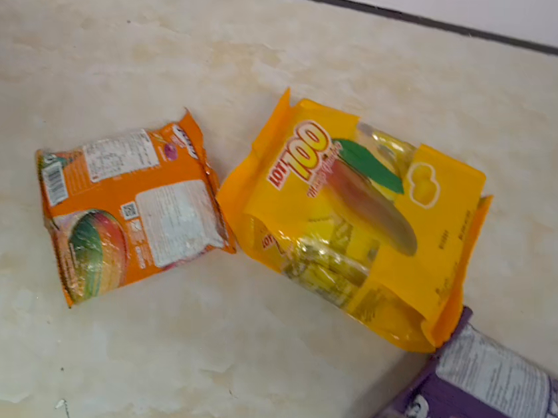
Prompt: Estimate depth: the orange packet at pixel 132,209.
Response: Estimated at 33.7 centimetres.

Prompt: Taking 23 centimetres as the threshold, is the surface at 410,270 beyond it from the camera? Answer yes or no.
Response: Yes.

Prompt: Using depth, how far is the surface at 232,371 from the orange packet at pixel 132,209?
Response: They're about 13.7 centimetres apart.

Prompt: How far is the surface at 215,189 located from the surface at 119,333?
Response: They're about 13.3 centimetres apart.

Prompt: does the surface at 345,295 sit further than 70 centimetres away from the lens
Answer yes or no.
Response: No.

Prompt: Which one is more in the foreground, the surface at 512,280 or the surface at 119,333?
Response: The surface at 119,333 is closer.

